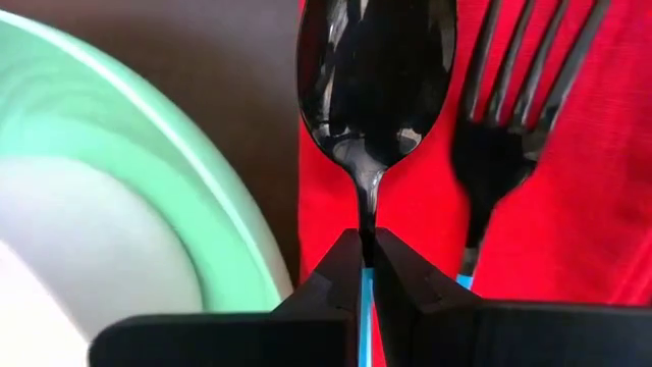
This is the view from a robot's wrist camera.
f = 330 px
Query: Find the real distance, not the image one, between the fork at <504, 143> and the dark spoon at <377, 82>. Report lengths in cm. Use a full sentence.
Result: The segment joining the fork at <504, 143> and the dark spoon at <377, 82> has a length of 4.2 cm.
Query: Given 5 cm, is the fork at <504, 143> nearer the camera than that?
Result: nope
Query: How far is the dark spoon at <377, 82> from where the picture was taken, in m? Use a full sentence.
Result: The dark spoon at <377, 82> has a depth from the camera of 0.089 m.
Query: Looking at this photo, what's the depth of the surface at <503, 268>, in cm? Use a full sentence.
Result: Relative to the camera, the surface at <503, 268> sits at a depth of 11.2 cm.
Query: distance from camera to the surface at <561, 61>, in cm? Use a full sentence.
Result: The depth of the surface at <561, 61> is 8.6 cm.
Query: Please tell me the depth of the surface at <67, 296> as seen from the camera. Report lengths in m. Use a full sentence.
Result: From the lens, the surface at <67, 296> is about 0.103 m away.
